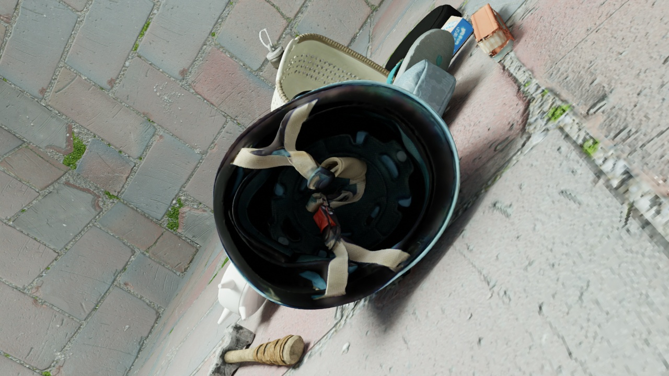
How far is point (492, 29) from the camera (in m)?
0.684
